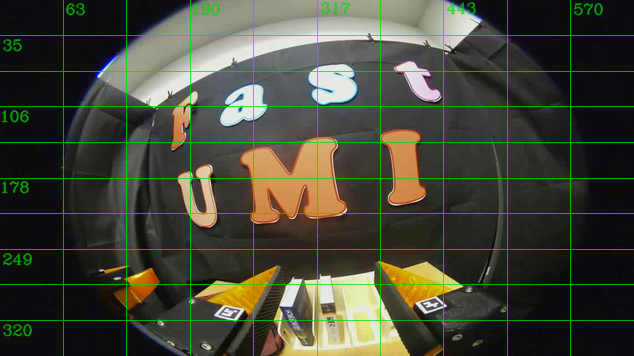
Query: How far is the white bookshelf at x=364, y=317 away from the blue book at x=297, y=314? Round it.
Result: Around 11 inches
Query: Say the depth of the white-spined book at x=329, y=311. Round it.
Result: Around 11 inches
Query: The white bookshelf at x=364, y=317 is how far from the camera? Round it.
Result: Around 16 inches
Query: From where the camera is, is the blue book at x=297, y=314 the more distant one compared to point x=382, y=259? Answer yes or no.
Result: No
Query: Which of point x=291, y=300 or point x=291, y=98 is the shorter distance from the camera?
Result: Point x=291, y=300
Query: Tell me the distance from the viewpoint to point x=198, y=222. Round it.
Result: Around 25 inches
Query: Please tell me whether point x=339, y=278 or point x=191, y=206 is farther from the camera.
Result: Point x=191, y=206
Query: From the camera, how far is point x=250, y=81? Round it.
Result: Around 26 inches
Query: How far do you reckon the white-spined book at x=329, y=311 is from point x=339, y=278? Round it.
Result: Around 7 inches
